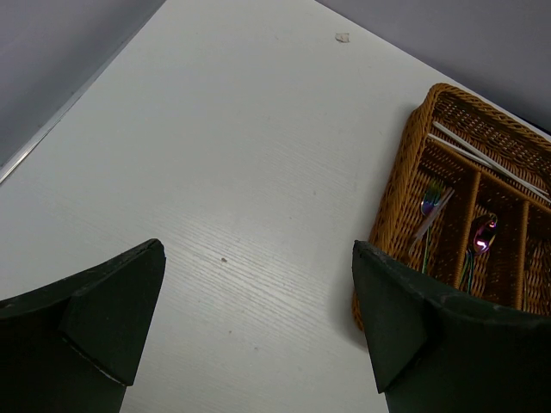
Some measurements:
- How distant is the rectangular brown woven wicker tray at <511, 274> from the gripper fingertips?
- Approximately 43.6 cm.
